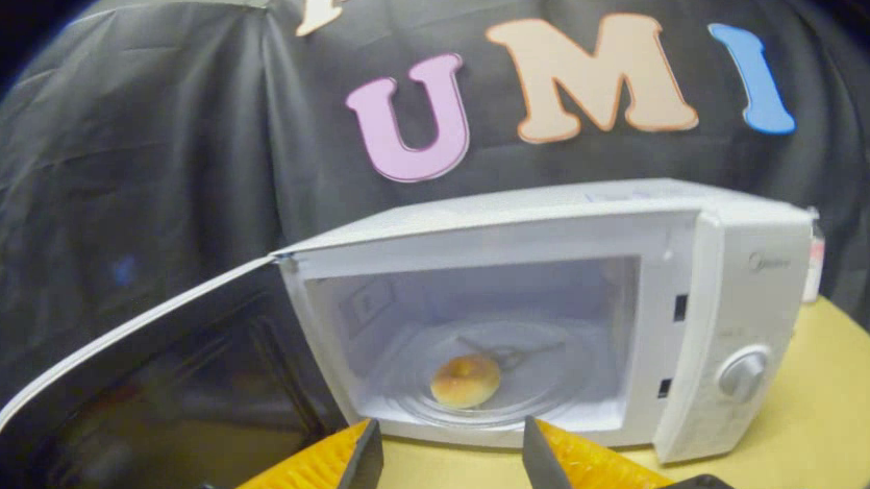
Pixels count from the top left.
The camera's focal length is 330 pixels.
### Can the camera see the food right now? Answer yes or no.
Yes

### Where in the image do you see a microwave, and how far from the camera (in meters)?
(553, 246), 0.214 metres

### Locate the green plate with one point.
I can't find the green plate in this picture.

